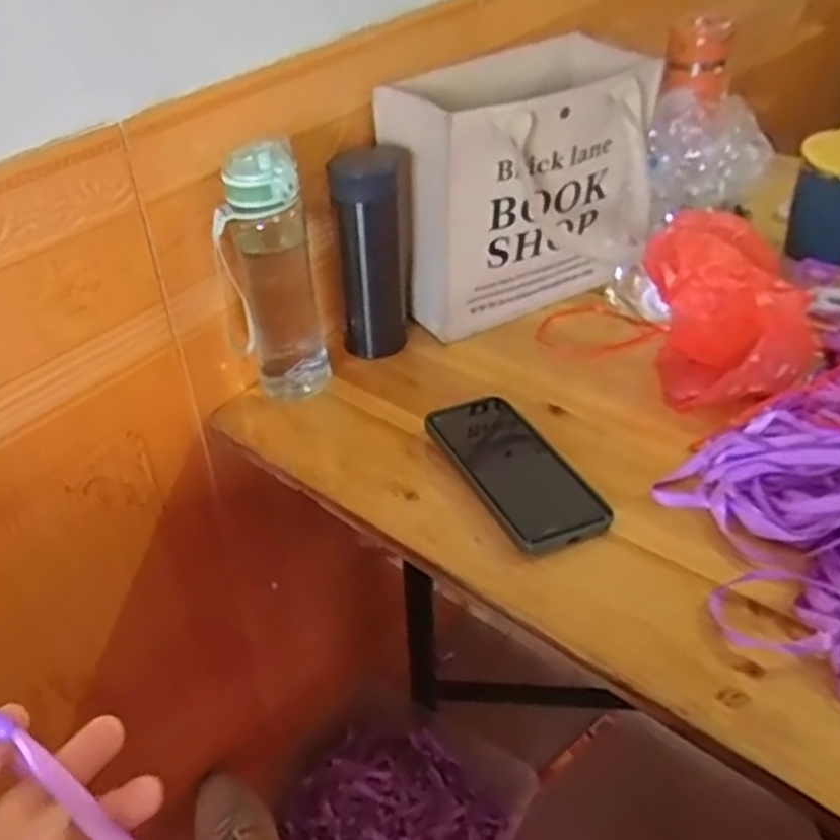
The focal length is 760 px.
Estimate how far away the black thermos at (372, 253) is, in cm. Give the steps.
Edges: (365, 147), (372, 358)
Actual size across the view ≈ 20.4 cm
Apparent size = √((372 - 365)² + (358 - 147)²) = 211 px
Depth = focal length × actual size / apparent size = 760 × 20.4 / 211 = 73.5 cm
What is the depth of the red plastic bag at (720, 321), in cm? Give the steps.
Edges: (705, 209), (705, 406)
Actual size across the view ≈ 16.6 cm
Apparent size = 406 - 209 = 197 px
Depth = focal length × actual size / apparent size = 760 × 16.6 / 197 = 64.0 cm
